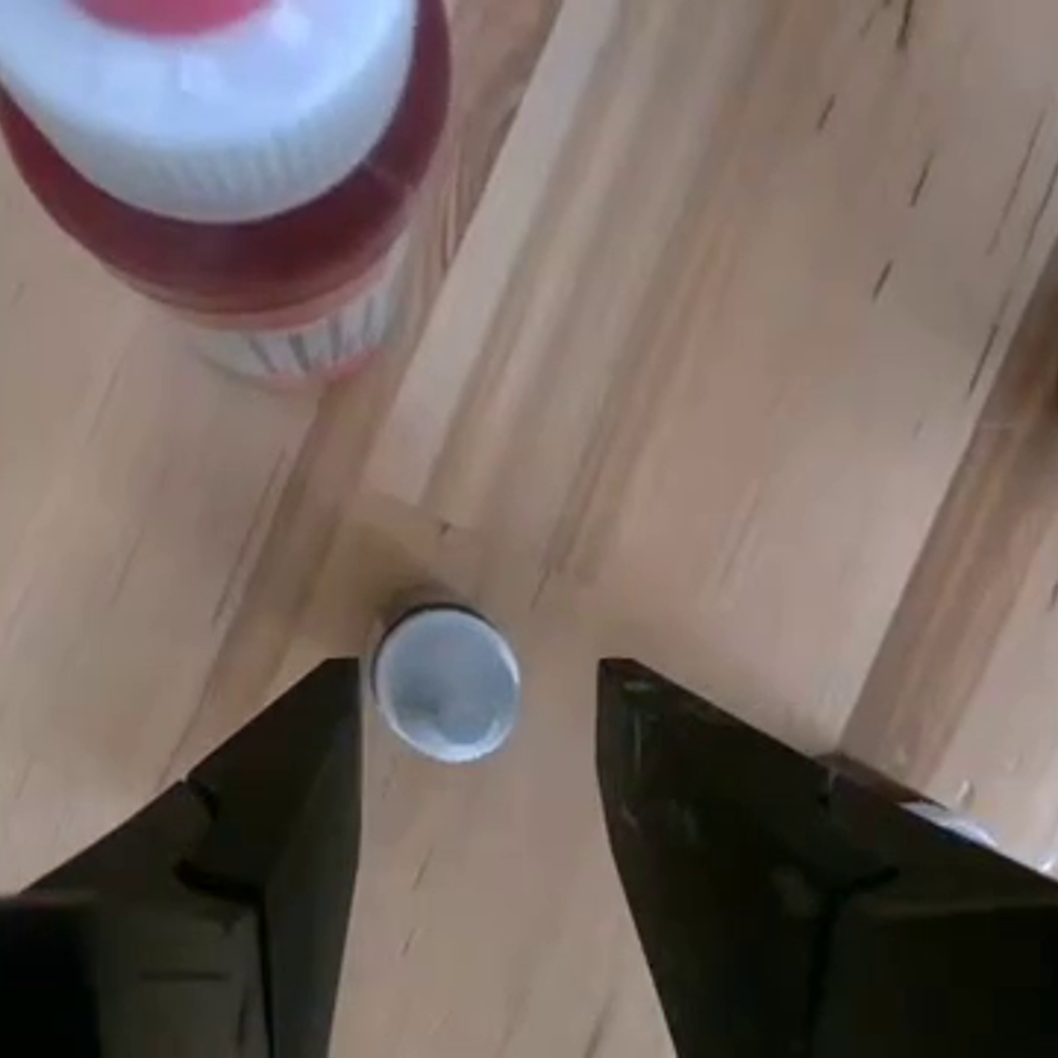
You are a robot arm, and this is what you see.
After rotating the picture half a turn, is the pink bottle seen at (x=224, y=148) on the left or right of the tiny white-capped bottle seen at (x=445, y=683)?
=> right
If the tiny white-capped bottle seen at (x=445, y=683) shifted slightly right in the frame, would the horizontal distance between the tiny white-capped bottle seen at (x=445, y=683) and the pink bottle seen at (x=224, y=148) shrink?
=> no
